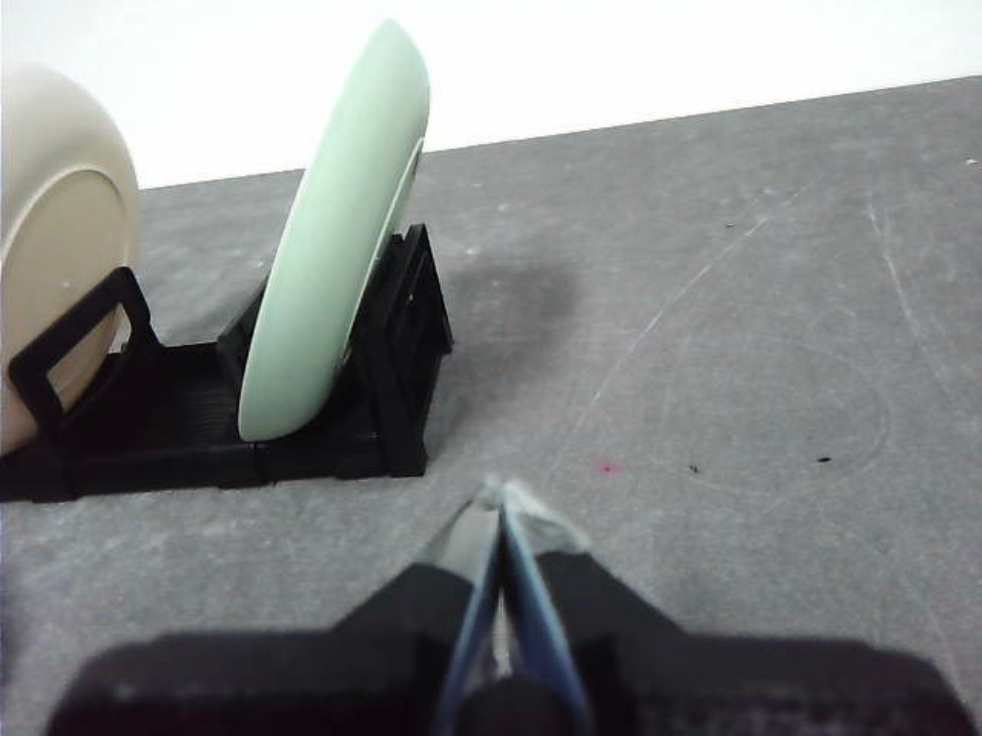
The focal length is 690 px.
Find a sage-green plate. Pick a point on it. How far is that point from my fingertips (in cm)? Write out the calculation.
Where the fingertips would meet: at (502, 499), depth ~ 13.4 cm
Sage-green plate: at (356, 183), depth ~ 24.1 cm
Forward = object depth - fingertip depth = 24.1 - 13.4 = 10.7 cm
Right of the fingertips ~ -5.1 cm
Down from the fingertips ~ -9.0 cm
Total distance = sqrt(forward**2 + right**2 + down**2) = sqrt(10.7**2 + (-5.1)**2 + (-9.0)**2) = 14.9 cm
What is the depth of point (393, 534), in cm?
29.5
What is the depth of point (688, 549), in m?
0.26
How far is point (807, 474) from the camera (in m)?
0.28
